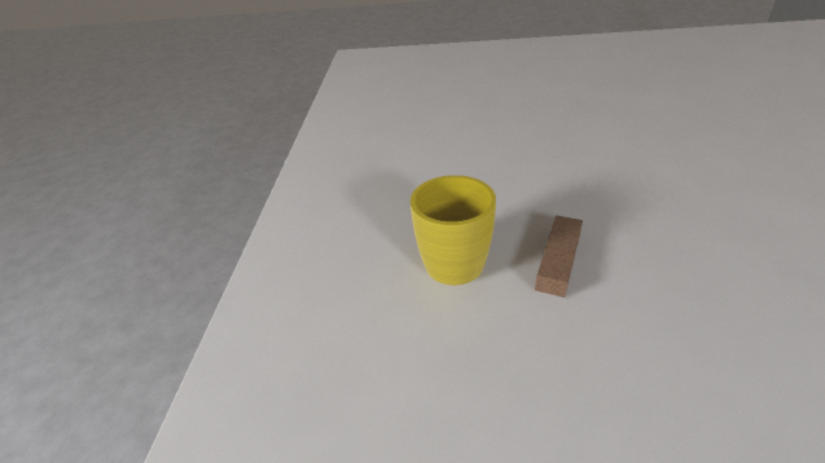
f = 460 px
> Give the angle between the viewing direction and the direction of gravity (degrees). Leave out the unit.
51
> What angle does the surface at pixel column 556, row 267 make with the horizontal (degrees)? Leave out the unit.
0
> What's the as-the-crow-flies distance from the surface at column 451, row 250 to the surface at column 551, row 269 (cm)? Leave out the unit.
8.9
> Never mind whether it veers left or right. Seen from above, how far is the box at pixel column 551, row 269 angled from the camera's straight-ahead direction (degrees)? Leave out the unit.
27
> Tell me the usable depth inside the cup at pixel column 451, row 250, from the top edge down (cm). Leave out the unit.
6.7
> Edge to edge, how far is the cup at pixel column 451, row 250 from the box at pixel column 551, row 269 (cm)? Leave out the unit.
4.5
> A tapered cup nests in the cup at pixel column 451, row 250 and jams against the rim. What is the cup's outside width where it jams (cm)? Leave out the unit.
6.3
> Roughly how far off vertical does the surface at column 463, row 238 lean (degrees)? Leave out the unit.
2
